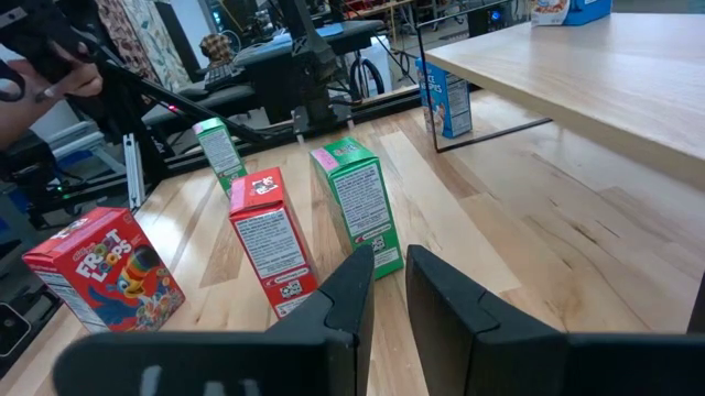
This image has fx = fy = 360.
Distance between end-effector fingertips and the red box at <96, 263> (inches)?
11.9 inches in a straight line.

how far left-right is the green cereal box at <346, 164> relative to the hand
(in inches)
Roughly 0.7 inches left.

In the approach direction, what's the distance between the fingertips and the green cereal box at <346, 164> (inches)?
Approx. 7.2 inches.

